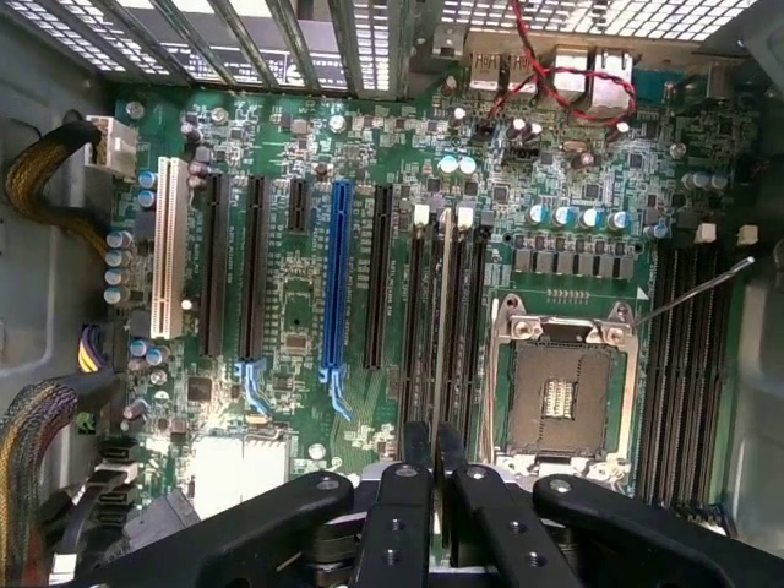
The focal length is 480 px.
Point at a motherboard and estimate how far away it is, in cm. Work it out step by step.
Location: (338, 270)
Opposite edges: (110, 305), (659, 276)
Size in the image = sqrt((659 - 110)**2 + (305 - 276)**2) = 550 px
True size ~ 27.6 cm
Depth = focal length * true size / size in the image = 480 * 27.6 / 550 = 24.1 cm
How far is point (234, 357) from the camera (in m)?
0.241
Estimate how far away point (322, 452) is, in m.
0.243
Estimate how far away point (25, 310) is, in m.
0.197
